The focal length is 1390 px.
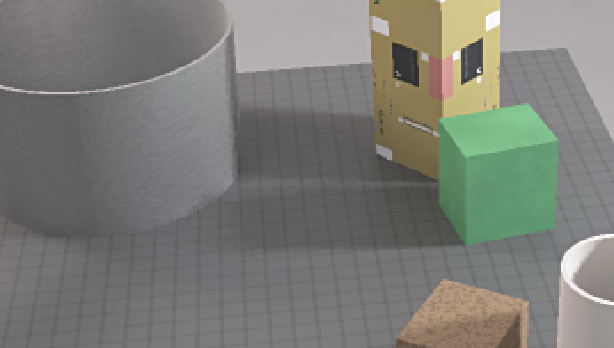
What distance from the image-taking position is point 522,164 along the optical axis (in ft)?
3.040

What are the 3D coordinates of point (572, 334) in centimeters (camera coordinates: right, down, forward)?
(14.6, 8.9, 75.6)

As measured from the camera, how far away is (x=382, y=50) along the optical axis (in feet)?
3.308

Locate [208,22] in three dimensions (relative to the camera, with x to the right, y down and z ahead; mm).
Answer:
(-75, -116, 1072)

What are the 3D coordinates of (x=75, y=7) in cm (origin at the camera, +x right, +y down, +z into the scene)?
(-18.1, -13.0, 110.2)

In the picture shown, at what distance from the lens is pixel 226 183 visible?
3.376 ft

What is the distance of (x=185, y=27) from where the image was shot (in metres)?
1.095

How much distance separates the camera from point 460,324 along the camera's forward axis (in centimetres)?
79.6

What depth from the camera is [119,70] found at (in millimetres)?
1134

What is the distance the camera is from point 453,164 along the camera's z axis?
943mm

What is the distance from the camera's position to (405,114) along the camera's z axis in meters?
1.019

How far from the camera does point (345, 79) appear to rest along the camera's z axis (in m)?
1.172
